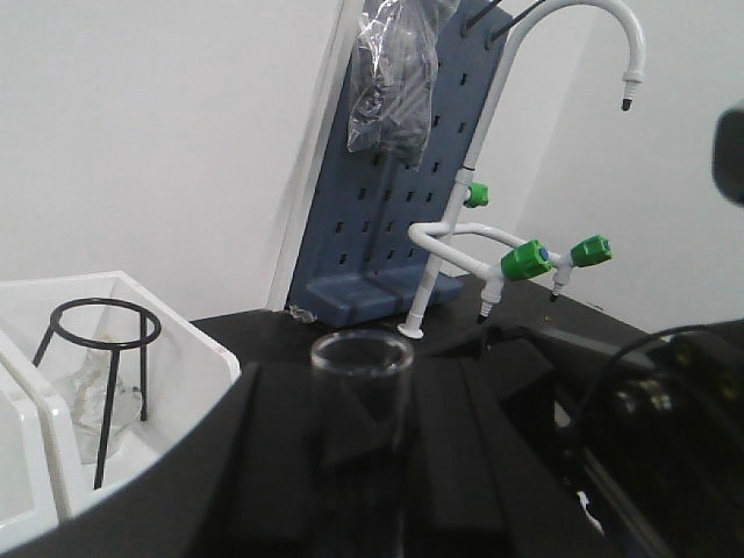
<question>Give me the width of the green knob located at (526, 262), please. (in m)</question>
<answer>Looks like 0.056m.</answer>
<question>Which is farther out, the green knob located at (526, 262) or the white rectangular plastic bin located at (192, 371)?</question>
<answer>The green knob is the farther one.</answer>
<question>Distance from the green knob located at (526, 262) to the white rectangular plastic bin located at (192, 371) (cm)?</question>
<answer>They're about 39.4cm apart.</answer>
